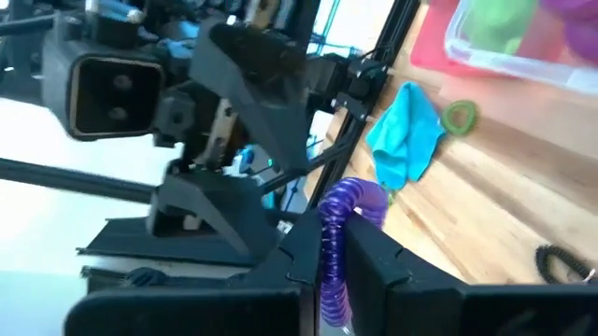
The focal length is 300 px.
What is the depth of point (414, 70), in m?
0.565
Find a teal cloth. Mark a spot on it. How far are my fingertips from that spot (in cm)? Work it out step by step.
Where the fingertips would meet: pixel (334, 220), depth ≈ 10.9 cm
Teal cloth: pixel (405, 133), depth ≈ 51.8 cm
Ahead = object depth - fingertip depth = 51.8 - 10.9 = 40.9 cm
Right of the fingertips ≈ 16.3 cm
Down from the fingertips ≈ -7.8 cm
Distance = sqrt(ahead^2 + right^2 + down^2) = sqrt(40.9^2 + 16.3^2 + (-7.8)^2) = 44.7 cm
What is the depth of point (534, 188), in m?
0.327
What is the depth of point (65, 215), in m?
2.799
